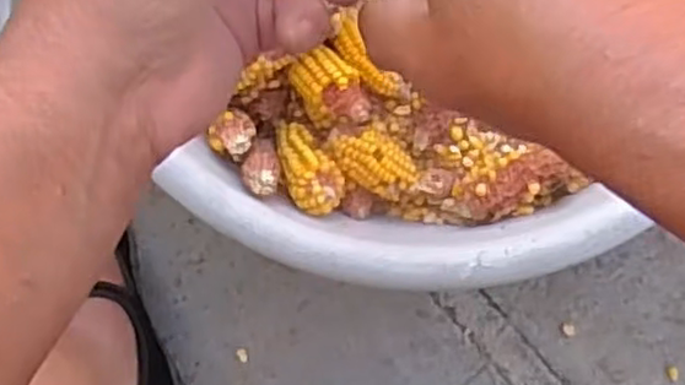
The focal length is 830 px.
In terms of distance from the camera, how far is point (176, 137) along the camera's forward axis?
24.0 centimetres

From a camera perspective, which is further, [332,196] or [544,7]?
[332,196]

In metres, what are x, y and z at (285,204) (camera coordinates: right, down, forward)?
(-0.038, 0.008, 0.545)

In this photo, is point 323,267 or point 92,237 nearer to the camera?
point 92,237

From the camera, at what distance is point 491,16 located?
0.209 meters

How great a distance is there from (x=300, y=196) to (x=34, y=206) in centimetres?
34.1

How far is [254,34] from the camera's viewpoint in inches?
10.72

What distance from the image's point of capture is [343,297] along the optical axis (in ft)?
2.220

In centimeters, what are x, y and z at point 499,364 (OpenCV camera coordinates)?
(12.4, 13.7, 66.9)

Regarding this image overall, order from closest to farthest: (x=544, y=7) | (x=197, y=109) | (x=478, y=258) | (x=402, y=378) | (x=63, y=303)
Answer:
(x=544, y=7), (x=63, y=303), (x=197, y=109), (x=478, y=258), (x=402, y=378)

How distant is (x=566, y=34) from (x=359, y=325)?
50.1 centimetres

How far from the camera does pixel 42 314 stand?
0.216 m

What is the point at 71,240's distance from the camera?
0.217 m

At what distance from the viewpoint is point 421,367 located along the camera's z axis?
0.672 meters

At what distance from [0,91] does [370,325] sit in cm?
50.3

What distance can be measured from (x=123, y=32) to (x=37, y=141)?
35mm

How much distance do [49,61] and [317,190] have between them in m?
0.344

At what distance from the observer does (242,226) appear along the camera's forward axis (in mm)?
517

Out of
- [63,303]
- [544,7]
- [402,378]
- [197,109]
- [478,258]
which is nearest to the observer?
[544,7]

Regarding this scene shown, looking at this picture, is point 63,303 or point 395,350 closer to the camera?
point 63,303

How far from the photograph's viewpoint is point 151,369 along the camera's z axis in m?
0.636

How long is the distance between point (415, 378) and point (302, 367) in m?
0.092

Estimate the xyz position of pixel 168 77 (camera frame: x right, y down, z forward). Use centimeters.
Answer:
(-4.9, -3.2, 22.8)
